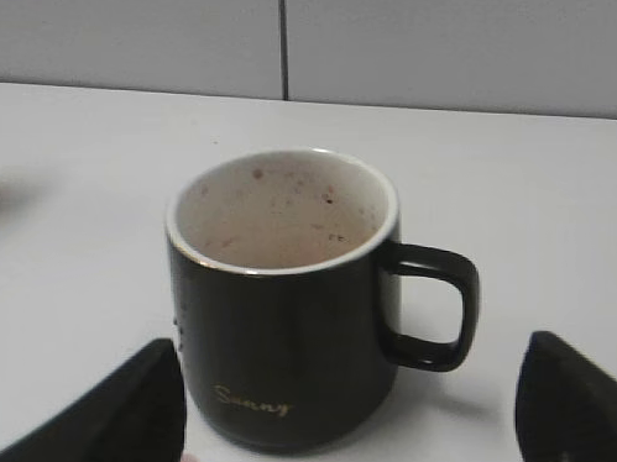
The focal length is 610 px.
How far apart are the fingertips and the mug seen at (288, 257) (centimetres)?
15.1 cm.
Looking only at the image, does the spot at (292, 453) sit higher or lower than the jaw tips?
Lower.
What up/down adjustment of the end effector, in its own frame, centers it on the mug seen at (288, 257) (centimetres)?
Down by 3.6 cm.
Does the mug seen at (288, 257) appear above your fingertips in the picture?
Yes.
